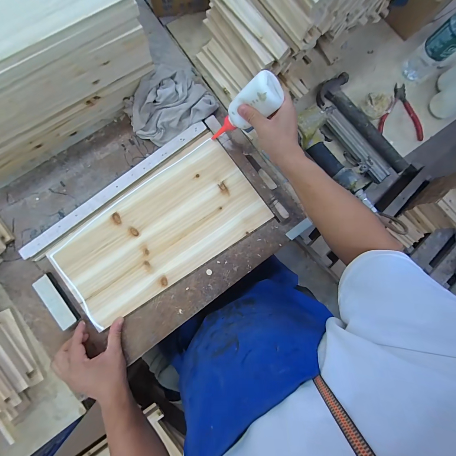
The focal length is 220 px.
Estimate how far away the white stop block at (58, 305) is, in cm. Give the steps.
Edge pixels: (40, 277), (73, 326)
Actual size across the line of sight ≈ 11.7 cm
Apparent size = √((73 − 40)² + (326 − 277)²) = 59 px
Depth = focal length × actual size ÷ apparent size = 220 × 11.7 ÷ 59 = 43.6 cm
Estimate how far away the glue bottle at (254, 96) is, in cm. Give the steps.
Edge pixels: (274, 75), (212, 139)
Actual size across the line of sight ≈ 17.3 cm
Apparent size = √((274 − 212)² + (139 − 75)²) = 89 px
Depth = focal length × actual size ÷ apparent size = 220 × 17.3 ÷ 89 = 42.8 cm
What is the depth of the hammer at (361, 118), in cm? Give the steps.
Edge pixels: (334, 77), (399, 173)
Actual size across the line of sight ≈ 27.6 cm
Apparent size = √((399 − 334)² + (173 − 77)²) = 116 px
Depth = focal length × actual size ÷ apparent size = 220 × 27.6 ÷ 116 = 52.3 cm
